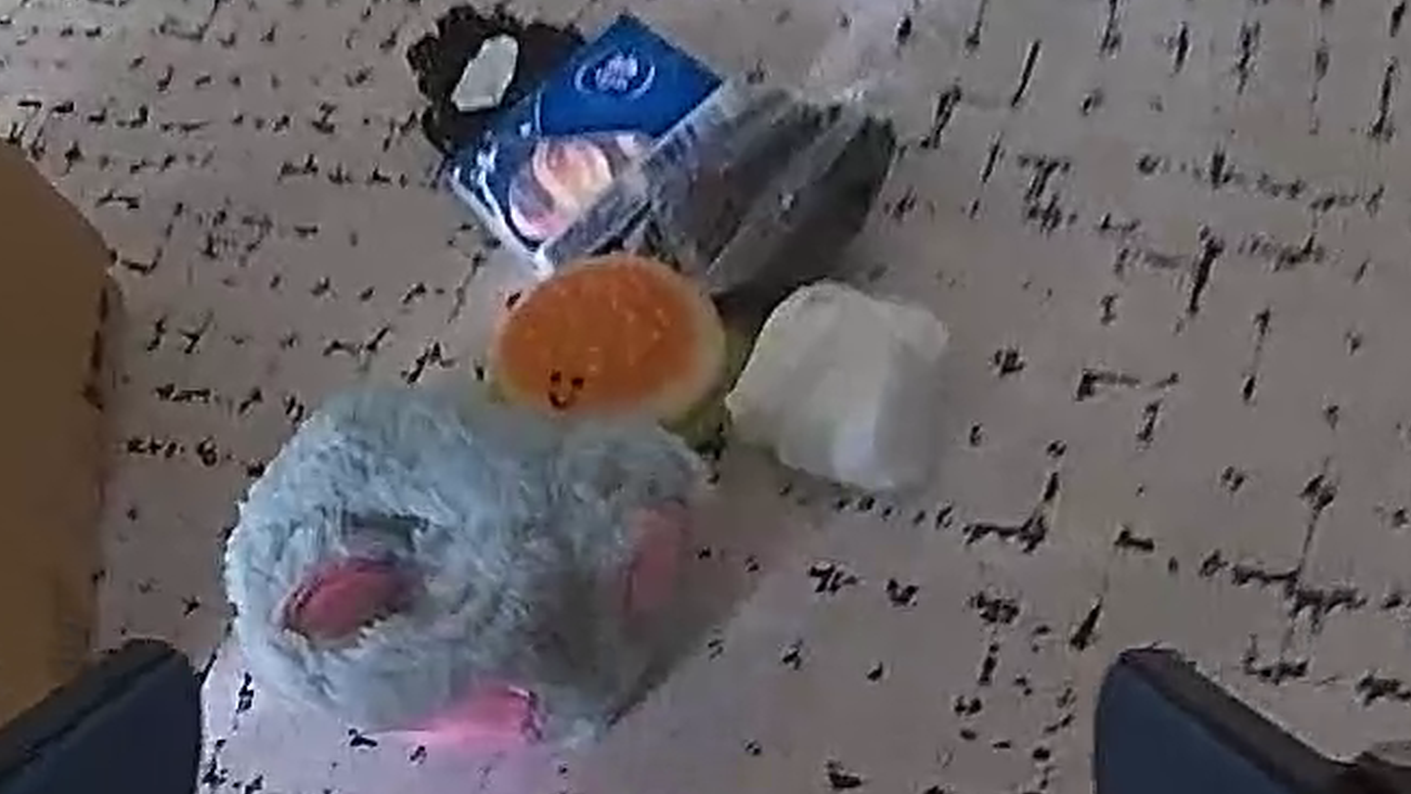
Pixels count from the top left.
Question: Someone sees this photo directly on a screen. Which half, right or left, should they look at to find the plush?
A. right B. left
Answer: B

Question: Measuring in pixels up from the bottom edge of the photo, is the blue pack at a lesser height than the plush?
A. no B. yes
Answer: A

